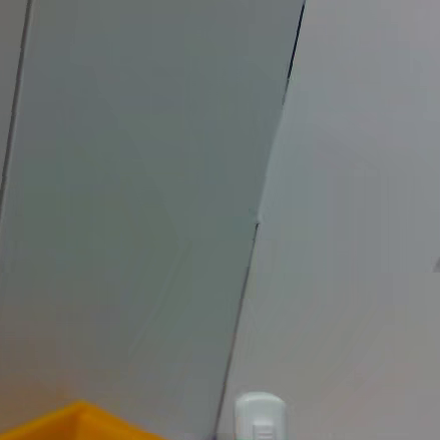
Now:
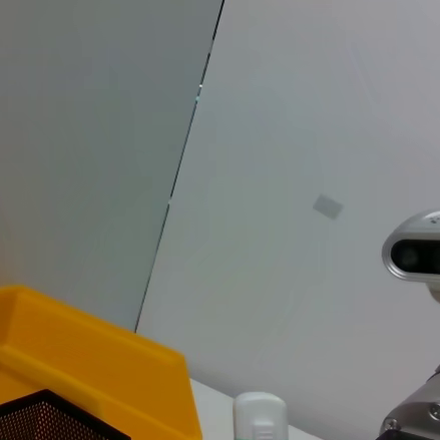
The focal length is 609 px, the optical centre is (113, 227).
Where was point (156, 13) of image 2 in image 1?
[226, 48]
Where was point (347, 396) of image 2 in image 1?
out of view
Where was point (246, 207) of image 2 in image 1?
[346, 269]
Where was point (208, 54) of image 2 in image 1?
[285, 87]
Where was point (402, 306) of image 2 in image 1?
out of view
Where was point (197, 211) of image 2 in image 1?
[284, 274]
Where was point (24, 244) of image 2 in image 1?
[83, 350]
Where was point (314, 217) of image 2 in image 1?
[437, 280]
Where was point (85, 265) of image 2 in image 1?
[157, 357]
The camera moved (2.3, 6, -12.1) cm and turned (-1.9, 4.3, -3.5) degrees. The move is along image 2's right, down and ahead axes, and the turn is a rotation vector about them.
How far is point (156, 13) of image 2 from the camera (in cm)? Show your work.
Match in image 1: (226, 48)
Lens distortion: small
Corrected for the turn = (226, 48) rotated by (1.9, -4.3, 3.5) degrees = (191, 34)
Disparity in x = 191 − 156 = 35 px
Pixels from centre = 191 − 113 = 78 px
Depth = (focal length × move right − pixels from centre × move ahead) / disparity = (609 × 2.3 − 78 × (-12.1)) / 35 = (1400.7 − (-943.8)) / 35 = 2344.5 / 35 = 67.0 cm
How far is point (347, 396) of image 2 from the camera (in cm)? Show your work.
Match in image 1: out of view, so can't triangulate
Depth ≈ 73.9 cm
